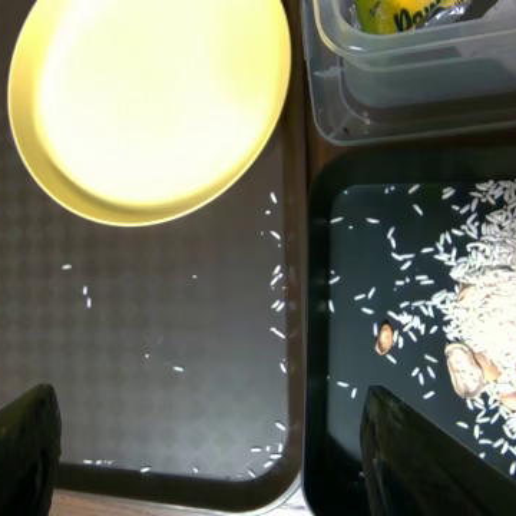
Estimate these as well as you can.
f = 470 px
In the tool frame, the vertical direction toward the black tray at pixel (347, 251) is down.
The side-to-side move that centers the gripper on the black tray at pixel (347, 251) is 7.9 cm right.
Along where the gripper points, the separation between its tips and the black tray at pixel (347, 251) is 16.6 cm.
